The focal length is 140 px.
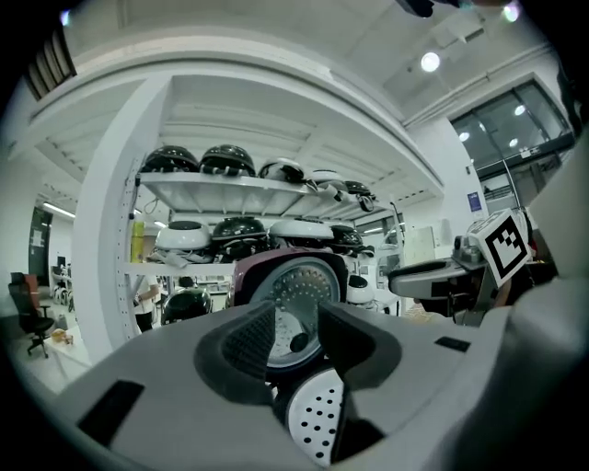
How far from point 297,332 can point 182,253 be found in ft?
1.79

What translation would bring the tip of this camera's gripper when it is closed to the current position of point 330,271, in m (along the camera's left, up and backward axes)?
(-0.064, -0.027, -0.169)

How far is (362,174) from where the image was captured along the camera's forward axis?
2.43 m

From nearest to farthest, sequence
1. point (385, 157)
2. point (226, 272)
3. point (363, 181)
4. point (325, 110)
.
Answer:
1. point (226, 272)
2. point (325, 110)
3. point (385, 157)
4. point (363, 181)

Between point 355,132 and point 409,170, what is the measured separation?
1405 mm

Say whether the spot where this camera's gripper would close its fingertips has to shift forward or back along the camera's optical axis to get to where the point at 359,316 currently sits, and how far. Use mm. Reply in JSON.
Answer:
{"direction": "back", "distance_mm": 34}

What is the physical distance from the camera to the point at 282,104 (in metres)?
0.88

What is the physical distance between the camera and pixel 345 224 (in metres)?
1.65

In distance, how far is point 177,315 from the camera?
52.5 cm

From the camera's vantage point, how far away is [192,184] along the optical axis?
22.22 inches

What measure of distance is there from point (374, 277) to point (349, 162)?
13.607ft

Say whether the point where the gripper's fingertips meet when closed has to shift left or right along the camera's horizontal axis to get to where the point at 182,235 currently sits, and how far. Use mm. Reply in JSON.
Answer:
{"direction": "left", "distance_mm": 510}

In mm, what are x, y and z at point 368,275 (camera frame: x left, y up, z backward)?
(-2676, -1567, -4708)

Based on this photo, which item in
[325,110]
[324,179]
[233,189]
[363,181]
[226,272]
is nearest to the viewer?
[226,272]

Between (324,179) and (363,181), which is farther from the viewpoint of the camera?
(363,181)

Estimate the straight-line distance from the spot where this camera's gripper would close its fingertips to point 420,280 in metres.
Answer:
0.14

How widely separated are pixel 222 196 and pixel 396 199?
15.460 ft

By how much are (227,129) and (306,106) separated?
37.06 inches

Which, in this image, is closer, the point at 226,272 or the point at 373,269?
the point at 226,272

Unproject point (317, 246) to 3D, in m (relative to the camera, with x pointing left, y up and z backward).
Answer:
(-0.114, -0.067, -0.720)

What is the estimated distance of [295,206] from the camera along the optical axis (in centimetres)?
109.5

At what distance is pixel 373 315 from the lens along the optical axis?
0.07 m

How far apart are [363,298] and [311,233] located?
24.52 inches

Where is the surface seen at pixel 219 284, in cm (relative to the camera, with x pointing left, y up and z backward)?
(278.9, -187.7, -453.4)

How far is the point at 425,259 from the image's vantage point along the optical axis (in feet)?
9.18

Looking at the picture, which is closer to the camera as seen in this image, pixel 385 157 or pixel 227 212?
pixel 227 212

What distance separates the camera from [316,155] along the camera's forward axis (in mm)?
1906
